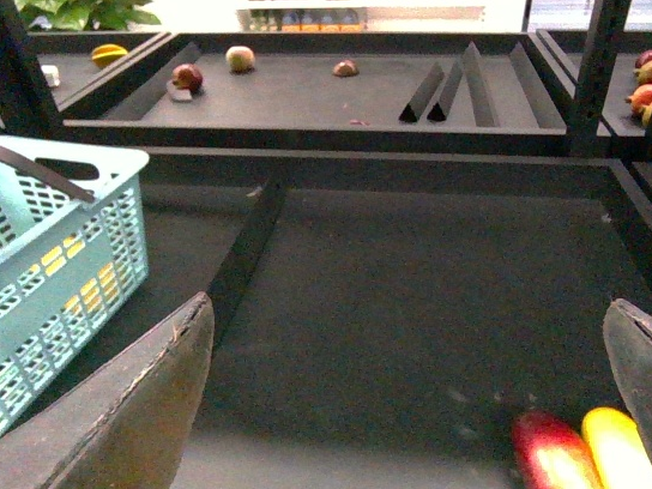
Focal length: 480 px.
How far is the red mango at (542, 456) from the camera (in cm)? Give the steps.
Physical size ≈ 6.5 cm
Edge pixels: (518, 465), (585, 443)
Size in pixels = √((585 - 518)² + (465 - 443)²) = 71 px
Depth = focal length · physical size / size in pixels = 480 · 6.5 / 71 = 43.9 cm
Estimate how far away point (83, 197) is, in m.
0.468
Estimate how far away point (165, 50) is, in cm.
149.7
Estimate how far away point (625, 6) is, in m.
0.708
